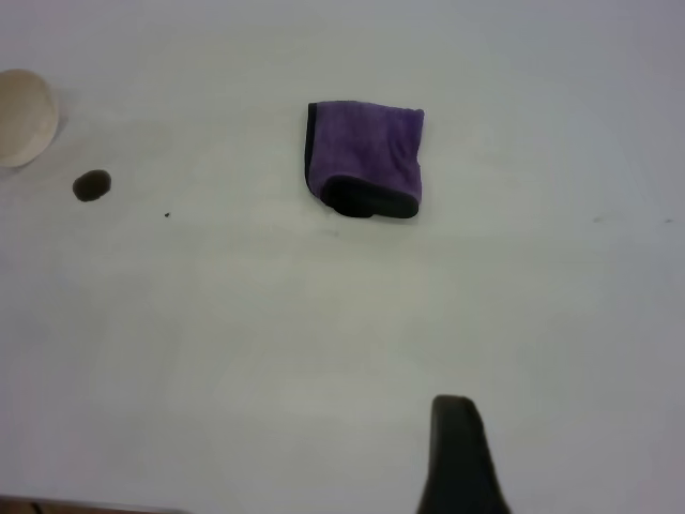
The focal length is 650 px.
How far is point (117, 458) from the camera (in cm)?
46.8
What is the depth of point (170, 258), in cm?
55.4
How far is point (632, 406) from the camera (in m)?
0.475
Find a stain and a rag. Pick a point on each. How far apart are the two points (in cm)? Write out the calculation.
Stain: pixel (92, 185), depth ≈ 59.7 cm
Rag: pixel (366, 157), depth ≈ 58.6 cm
Offset in the image plane ≈ 25.0 cm
Depth offset = 59.7 − 58.6 = 1.1 cm
Total distance = √(offset in the image plane² + depth offset²) = √(25.0² + 1.1²) = 25.0 cm
